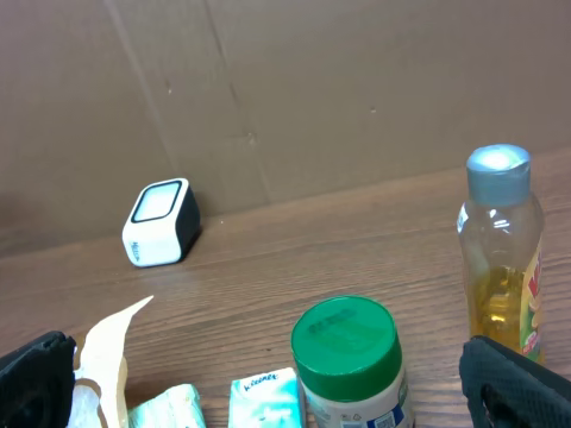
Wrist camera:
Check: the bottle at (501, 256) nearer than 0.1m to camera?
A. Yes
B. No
B. No
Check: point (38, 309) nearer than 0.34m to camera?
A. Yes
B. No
B. No
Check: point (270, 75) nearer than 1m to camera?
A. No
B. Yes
B. Yes
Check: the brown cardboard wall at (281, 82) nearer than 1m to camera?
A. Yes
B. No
A. Yes
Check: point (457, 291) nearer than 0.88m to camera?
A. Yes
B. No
A. Yes
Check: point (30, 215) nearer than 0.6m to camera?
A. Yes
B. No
B. No
